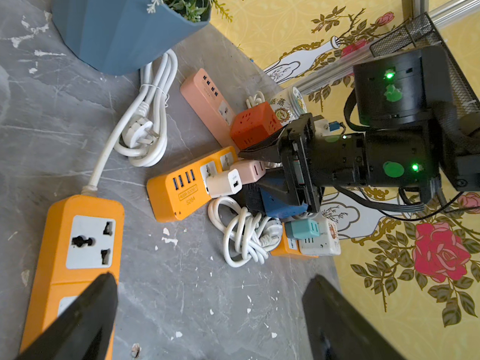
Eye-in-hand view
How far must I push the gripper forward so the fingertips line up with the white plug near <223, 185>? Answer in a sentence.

The along-axis distance from the fingertips to the white plug near <223, 185> works out to 189 millimetres.

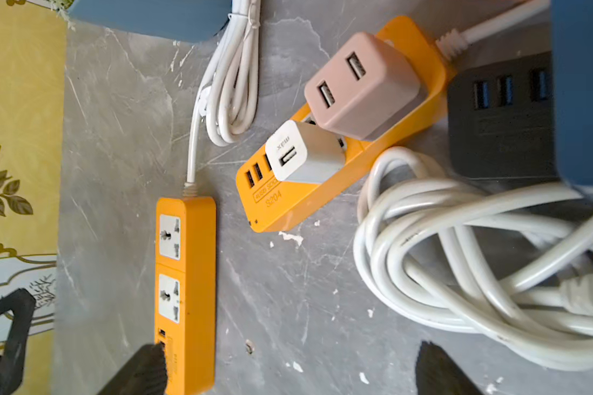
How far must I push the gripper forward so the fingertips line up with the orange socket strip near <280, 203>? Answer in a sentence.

The along-axis distance from the fingertips to the orange socket strip near <280, 203> works out to 139 millimetres.

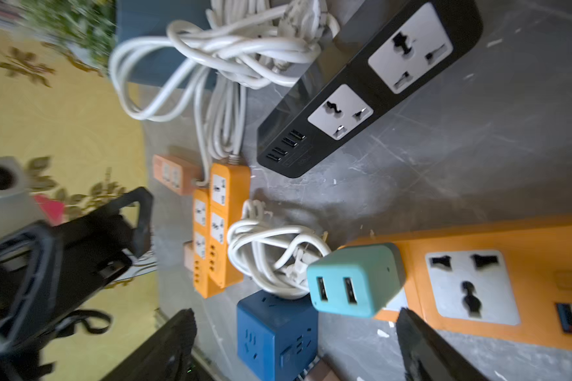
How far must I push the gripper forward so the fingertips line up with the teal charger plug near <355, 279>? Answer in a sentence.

The along-axis distance from the fingertips to the teal charger plug near <355, 279> works out to 19 millimetres.

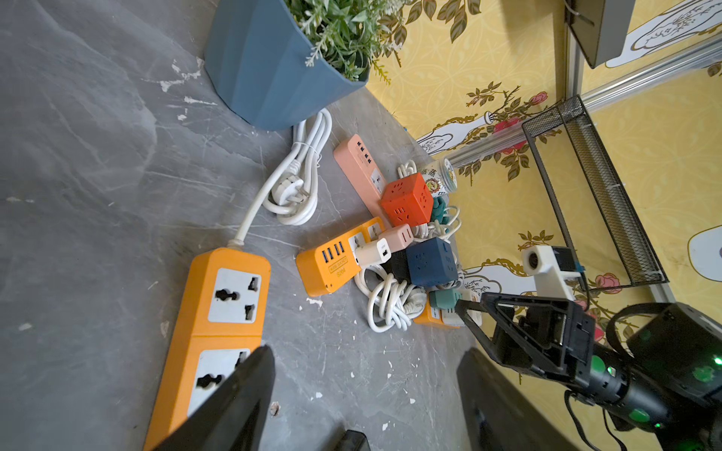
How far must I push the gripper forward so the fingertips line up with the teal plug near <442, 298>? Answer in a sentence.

The along-axis distance from the fingertips to the teal plug near <442, 298> works out to 272 millimetres.

